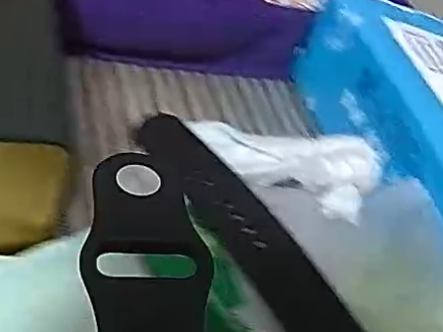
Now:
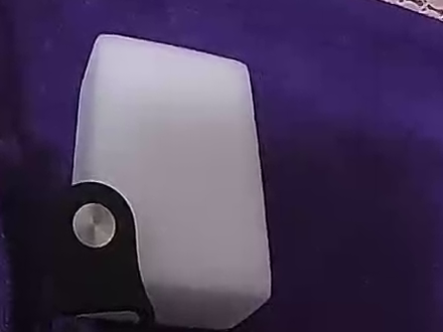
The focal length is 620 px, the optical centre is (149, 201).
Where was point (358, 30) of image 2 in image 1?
out of view
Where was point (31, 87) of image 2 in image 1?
out of view
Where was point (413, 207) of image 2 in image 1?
out of view
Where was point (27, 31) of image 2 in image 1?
out of view
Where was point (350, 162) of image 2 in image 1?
out of view
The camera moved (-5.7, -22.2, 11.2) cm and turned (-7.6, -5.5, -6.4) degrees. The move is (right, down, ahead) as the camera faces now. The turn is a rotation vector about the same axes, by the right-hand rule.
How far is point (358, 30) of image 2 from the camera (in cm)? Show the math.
Match in image 1: out of view, so can't triangulate
Depth ≈ 23.8 cm
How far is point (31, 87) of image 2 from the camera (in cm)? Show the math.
Match in image 1: out of view, so can't triangulate
Depth ≈ 18.2 cm
